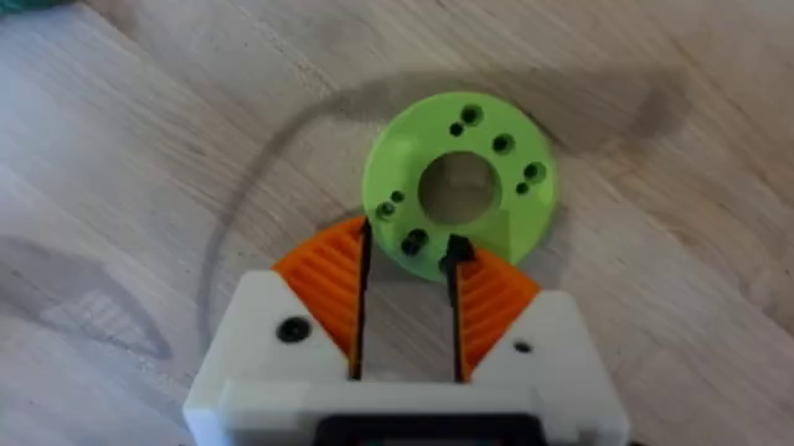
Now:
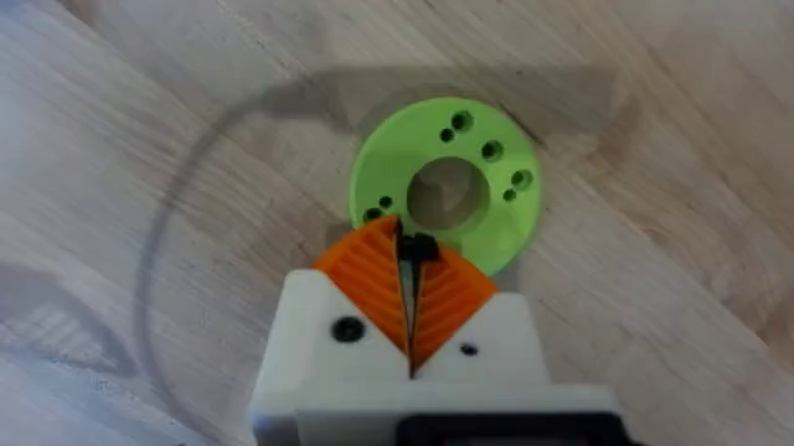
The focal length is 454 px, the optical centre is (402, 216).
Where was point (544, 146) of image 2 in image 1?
[559, 142]
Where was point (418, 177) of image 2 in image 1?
[430, 172]
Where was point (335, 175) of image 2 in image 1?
[350, 172]
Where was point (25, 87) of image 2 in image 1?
[76, 93]
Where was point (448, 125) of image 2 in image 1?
[457, 119]
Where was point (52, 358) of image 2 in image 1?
[98, 338]
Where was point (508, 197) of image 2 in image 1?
[520, 191]
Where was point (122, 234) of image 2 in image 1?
[157, 227]
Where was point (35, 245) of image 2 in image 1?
[84, 236]
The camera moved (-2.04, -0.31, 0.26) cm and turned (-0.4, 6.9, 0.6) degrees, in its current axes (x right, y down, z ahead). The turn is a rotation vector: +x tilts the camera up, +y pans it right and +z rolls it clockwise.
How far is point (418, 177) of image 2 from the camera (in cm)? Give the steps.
Match in image 1: (430, 172)
Lens distortion: small
With the camera's turn undone = (430, 172) rotated by (0.4, -6.9, -0.6) degrees = (375, 169)
Shift in x = 375 - 418 = -43 px
Pixels from centre = 375 - 402 = -27 px
Depth = (focal length * move right - pixels from centre * move ahead) / shift = (454 * (-2.04) - (-27) * 0.26) / (-43) = (-926.16 - (-7.02)) / (-43) = -919.14 / (-43) = 21.4 cm
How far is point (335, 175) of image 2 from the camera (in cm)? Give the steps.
Match in image 1: (350, 172)
Lens distortion: small
With the camera's turn undone = (350, 172) rotated by (0.4, -6.9, -0.6) degrees = (293, 169)
Shift in x = 293 - 335 = -42 px
Pixels from centre = 293 - 402 = -109 px
Depth = (focal length * move right - pixels from centre * move ahead) / shift = (454 * (-2.04) - (-109) * 0.26) / (-42) = (-926.16 - (-28.34)) / (-42) = -897.82 / (-42) = 21.4 cm
